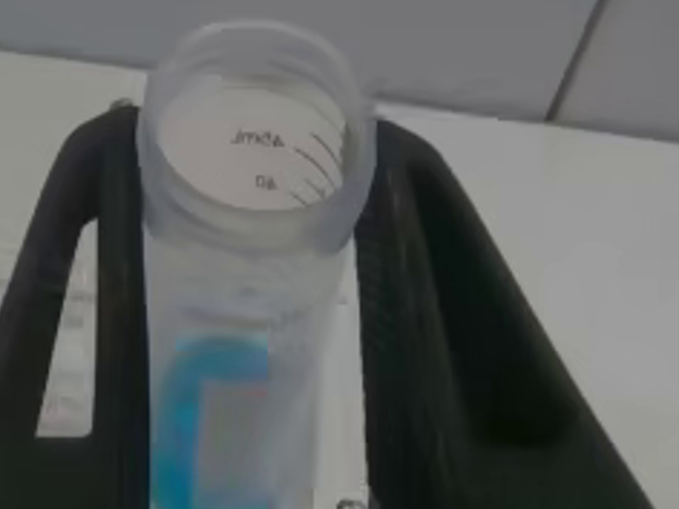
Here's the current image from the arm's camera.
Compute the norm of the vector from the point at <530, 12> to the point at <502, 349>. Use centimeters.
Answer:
They're about 30.5 centimeters apart.
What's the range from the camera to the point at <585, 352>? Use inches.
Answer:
That's 13.1 inches.
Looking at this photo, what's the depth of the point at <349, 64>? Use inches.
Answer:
Around 15.4 inches.
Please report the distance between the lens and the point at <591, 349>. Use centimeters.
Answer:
33.5 centimeters, roughly.
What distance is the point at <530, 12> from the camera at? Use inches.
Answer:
Close to 14.7 inches.
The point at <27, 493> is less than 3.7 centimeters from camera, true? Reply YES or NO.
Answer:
NO.
